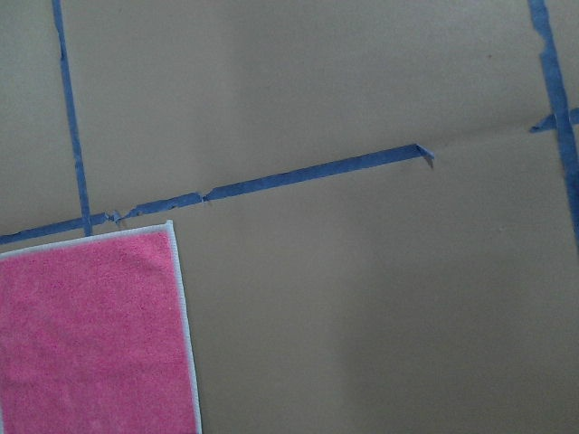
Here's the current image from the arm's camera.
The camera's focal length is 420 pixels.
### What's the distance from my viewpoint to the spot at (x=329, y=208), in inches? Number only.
12.7

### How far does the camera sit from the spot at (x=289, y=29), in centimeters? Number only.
33.3

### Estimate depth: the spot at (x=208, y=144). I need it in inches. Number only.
14.1

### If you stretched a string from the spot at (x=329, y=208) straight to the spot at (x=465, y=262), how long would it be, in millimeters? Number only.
104

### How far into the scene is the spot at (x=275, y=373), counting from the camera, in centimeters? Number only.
33.6

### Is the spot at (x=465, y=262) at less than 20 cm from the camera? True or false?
False.

